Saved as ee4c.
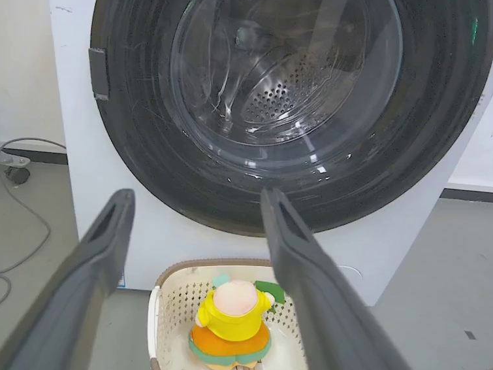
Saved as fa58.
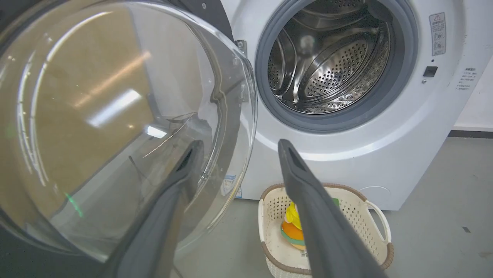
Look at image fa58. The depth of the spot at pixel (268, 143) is 52.7 centimeters.
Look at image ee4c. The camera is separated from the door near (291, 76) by 48.1 centimeters.
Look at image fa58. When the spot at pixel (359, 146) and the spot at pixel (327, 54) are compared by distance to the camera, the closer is the spot at pixel (359, 146).
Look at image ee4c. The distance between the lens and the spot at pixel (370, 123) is 49.5 centimeters.
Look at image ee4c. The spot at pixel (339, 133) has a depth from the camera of 51.6 centimeters.
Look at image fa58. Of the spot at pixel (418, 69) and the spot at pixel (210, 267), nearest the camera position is the spot at pixel (418, 69).
